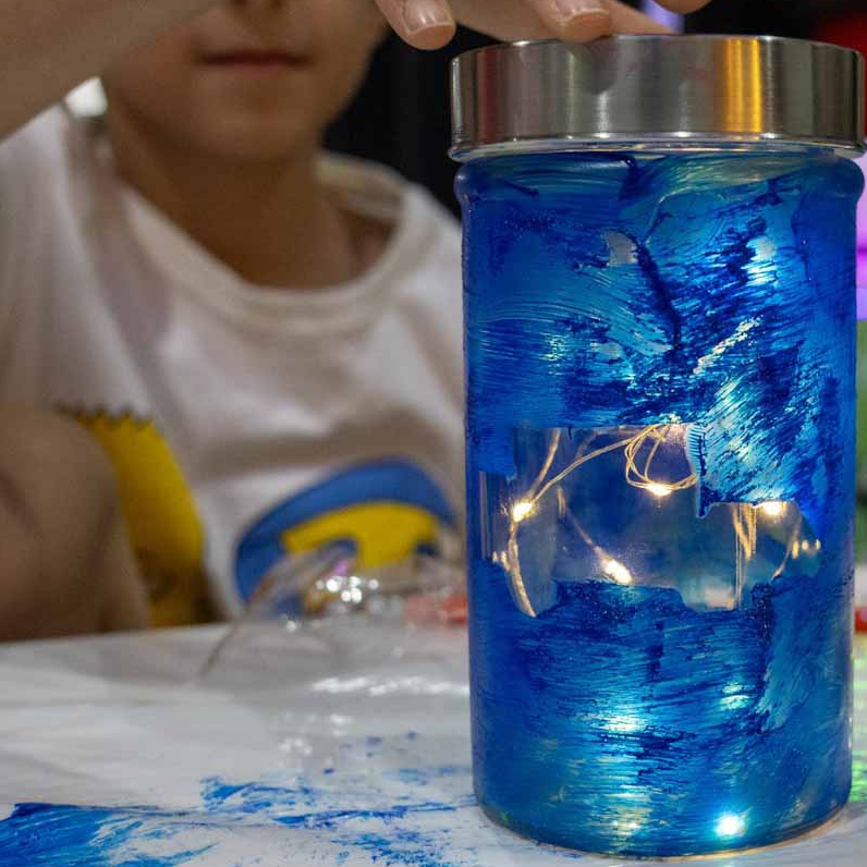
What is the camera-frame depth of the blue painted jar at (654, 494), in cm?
40.6
